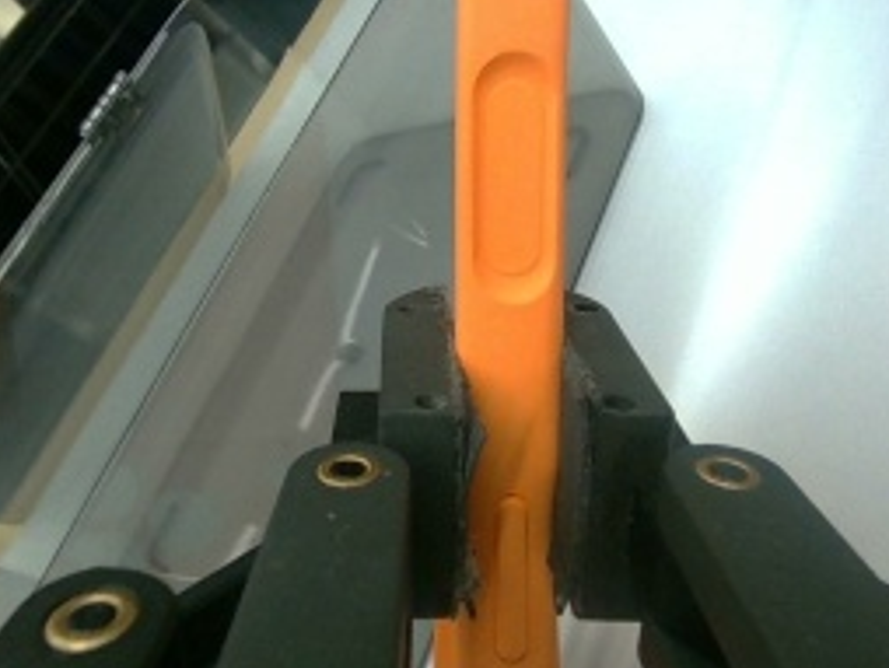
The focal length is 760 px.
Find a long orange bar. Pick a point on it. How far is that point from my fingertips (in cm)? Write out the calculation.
Where the fingertips would meet: at (488, 355), depth ~ 11.4 cm
Long orange bar: at (498, 645), depth ~ 8.8 cm
Ahead = object depth - fingertip depth = 8.8 - 11.4 = -2.6 cm
Right of the fingertips ~ -0.1 cm
Down from the fingertips ~ 3.2 cm
Distance = sqrt(ahead**2 + right**2 + down**2) = sqrt((-2.6)**2 + (-0.1)**2 + 3.2**2) = 4.1 cm
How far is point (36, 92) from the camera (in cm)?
150.9
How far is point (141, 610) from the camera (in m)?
0.058
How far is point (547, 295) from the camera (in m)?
0.087
